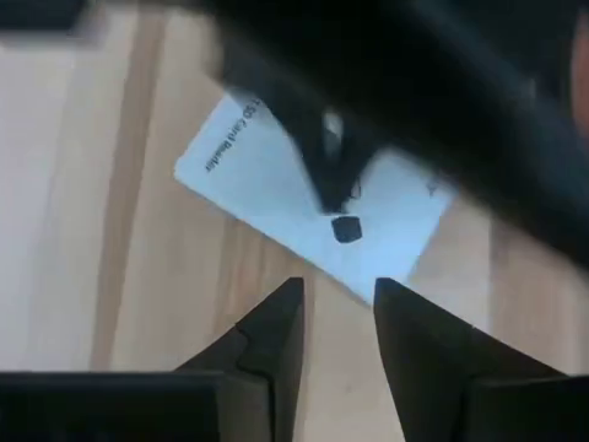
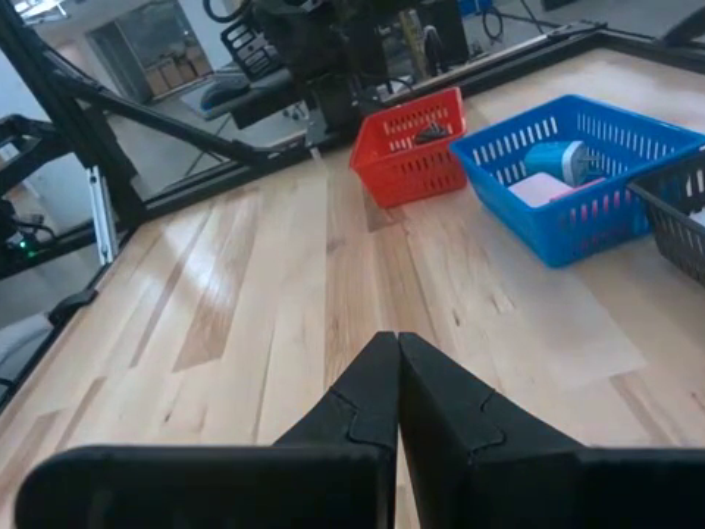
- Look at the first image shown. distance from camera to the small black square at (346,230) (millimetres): 194
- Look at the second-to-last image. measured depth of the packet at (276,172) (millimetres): 201
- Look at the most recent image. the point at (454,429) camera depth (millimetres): 64
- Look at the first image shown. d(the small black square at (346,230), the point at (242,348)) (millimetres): 134
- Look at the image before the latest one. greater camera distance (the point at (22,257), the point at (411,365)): point at (22,257)
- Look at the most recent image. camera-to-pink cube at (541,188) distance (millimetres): 350
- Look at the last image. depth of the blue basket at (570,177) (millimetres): 363
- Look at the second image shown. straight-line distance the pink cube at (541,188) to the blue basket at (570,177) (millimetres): 33
